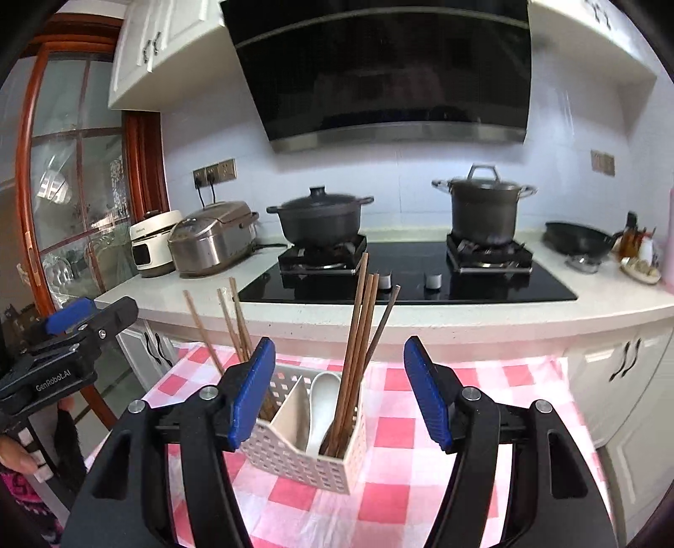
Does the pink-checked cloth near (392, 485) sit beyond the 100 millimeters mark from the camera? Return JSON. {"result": true}
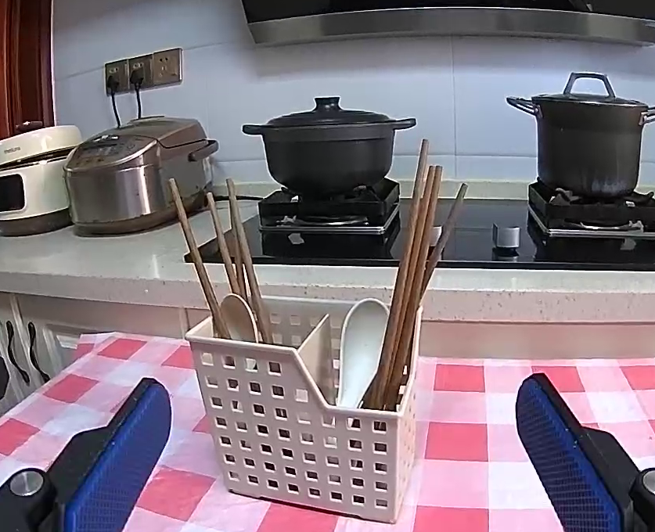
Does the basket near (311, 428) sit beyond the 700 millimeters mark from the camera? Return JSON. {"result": false}
